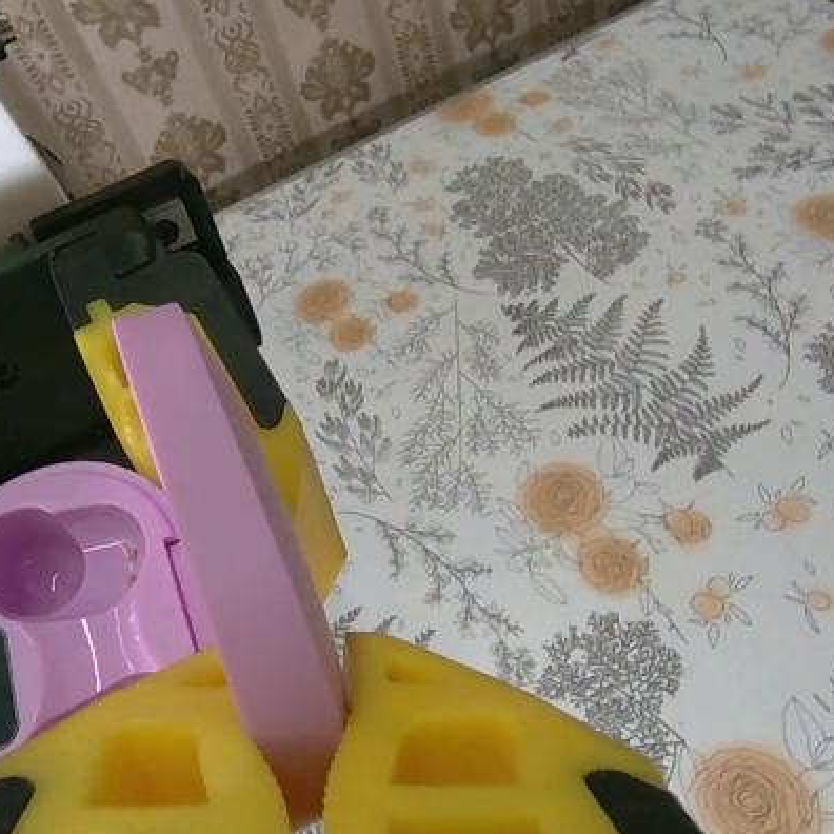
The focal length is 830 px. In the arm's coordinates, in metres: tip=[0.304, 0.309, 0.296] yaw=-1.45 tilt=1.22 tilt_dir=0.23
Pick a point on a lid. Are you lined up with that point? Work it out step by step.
Lid: at (239, 535)
Going straight down, the gripper lands at: (307, 681)
Gap right in the image ≈ 0.002 m
Gap up in the image ≈ 0.003 m
Image right, in the arm's axes = (cos(yaw), sin(yaw)) = (cos(-1.45), sin(-1.45)) = (0.121, -0.993)
Image up, in the arm's axes = (-sin(yaw), cos(yaw)) = (0.993, 0.121)
Move = gap right × image right + gap up × image up = 0.002 × (0.121, -0.993) + 0.003 × (0.993, 0.121) = (0.003, -0.002) m
Goal = tip + move = (0.304, 0.309) + (0.003, -0.002) = (0.307, 0.307) m
Distance to move = √(0.003² + (-0.002)²) = 0.004 m
Lined up (within 0.02 m)? 0.004 < 0.02, so yes
